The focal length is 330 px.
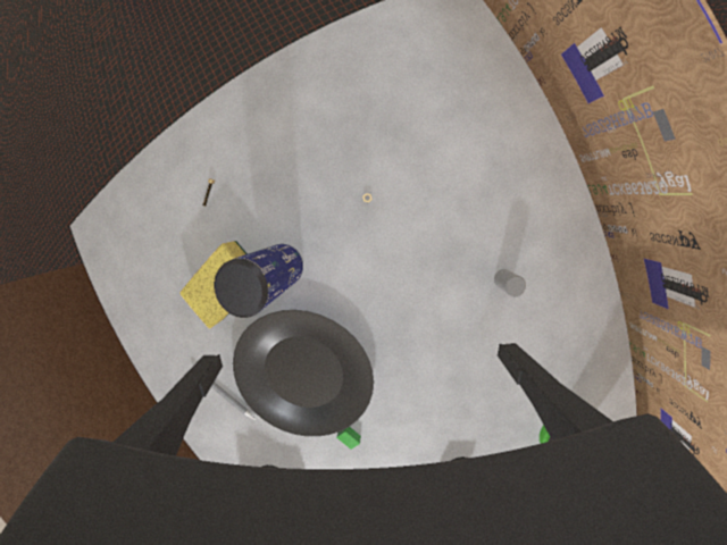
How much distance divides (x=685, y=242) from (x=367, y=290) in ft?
1.339

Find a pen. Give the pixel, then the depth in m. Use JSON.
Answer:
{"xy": [232, 400], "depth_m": 0.434}

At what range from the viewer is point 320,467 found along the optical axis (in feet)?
1.497

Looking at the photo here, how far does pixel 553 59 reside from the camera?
34.2cm

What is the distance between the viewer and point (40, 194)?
1.297 m

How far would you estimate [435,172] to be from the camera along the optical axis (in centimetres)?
36.8

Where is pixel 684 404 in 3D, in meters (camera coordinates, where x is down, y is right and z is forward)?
(0.215, 0.522, 0.325)

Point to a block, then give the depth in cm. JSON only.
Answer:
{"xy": [349, 437], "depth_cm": 41.9}

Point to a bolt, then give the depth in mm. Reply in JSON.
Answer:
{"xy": [208, 191], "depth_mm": 382}

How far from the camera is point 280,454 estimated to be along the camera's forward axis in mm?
457

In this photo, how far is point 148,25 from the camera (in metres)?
1.095

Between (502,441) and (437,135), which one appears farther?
(502,441)

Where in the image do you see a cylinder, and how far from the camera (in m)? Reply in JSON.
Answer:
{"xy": [510, 283], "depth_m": 0.340}

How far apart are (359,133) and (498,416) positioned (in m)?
0.424

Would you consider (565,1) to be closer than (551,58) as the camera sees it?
Yes

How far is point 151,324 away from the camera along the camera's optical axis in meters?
0.431

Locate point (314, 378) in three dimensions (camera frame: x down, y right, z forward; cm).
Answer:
(14.1, -6.6, 42.1)

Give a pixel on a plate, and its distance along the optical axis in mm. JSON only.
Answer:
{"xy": [302, 372], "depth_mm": 421}

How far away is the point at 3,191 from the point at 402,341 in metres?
2.886

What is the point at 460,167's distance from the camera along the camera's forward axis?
0.365 m

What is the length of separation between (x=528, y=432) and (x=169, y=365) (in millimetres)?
564

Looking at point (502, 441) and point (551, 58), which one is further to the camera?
point (502, 441)

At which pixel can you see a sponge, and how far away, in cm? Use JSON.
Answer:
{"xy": [203, 285], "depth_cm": 37.0}
